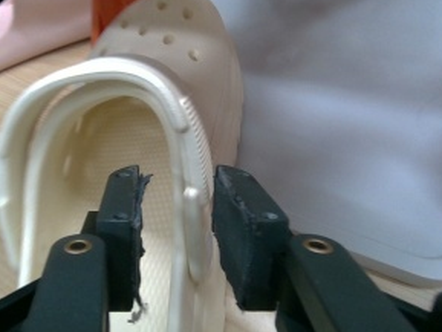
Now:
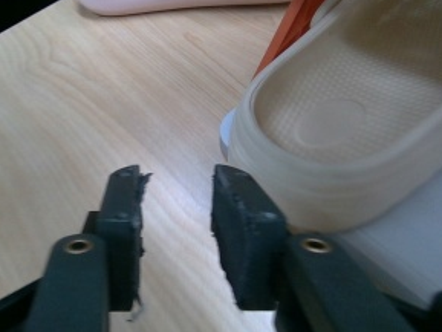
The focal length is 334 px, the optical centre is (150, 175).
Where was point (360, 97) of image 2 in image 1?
hidden
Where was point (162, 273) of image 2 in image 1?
hidden
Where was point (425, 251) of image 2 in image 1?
hidden
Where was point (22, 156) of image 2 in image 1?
out of view
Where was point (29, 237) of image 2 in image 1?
out of view
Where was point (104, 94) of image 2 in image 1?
out of view
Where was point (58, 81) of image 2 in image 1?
out of view
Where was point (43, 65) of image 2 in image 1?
out of view
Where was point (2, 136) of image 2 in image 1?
out of view
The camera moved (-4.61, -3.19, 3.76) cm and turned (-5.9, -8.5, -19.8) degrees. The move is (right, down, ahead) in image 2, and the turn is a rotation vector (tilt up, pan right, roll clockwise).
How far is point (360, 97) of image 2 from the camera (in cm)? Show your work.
Same point in image 1: hidden, so can't triangulate
Depth ≈ 17.0 cm
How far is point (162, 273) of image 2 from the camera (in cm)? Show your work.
Same point in image 1: hidden, so can't triangulate
Depth ≈ 18.4 cm
